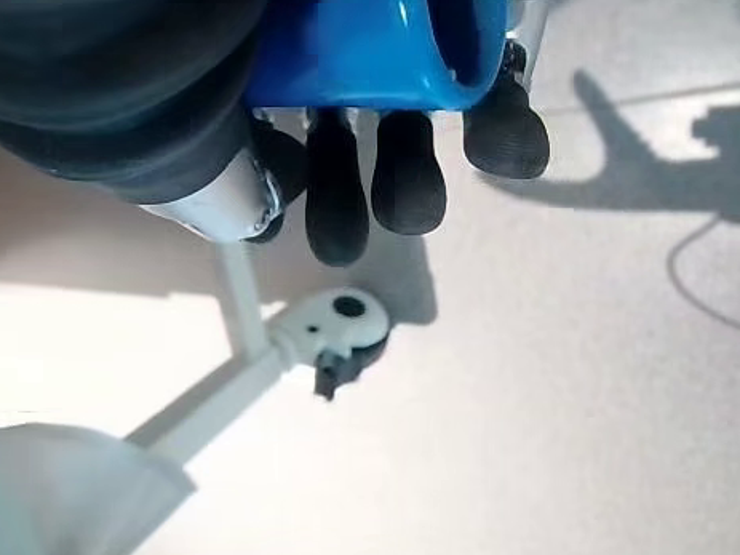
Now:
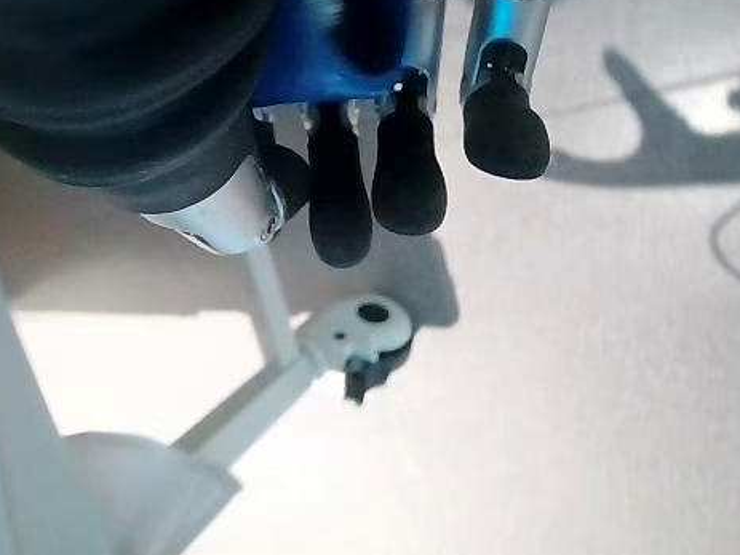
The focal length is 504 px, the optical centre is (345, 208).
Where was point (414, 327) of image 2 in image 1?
[390, 323]
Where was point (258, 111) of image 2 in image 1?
on the gripper
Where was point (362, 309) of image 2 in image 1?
[338, 302]
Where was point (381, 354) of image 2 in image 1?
[354, 349]
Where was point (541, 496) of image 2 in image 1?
[507, 500]
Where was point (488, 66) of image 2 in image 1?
moved
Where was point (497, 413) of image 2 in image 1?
[470, 415]
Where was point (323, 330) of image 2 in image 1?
[296, 321]
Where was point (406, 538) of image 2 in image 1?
[369, 533]
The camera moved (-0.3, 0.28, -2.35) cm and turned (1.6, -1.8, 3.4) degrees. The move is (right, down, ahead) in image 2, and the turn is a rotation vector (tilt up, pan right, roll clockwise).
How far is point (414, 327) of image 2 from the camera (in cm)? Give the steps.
Match in image 1: (390, 323)
Lens distortion: small
With the camera's turn undone = (390, 323) rotated by (-1.6, 1.8, -3.4) degrees = (414, 335)
Shift in y = 335 - 327 = 8 px, too small to triangulate
Depth ≈ 58.4 cm
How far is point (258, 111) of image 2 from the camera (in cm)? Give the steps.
Match in image 1: it moves with the camera, so can't triangulate
Depth ≈ 10.8 cm
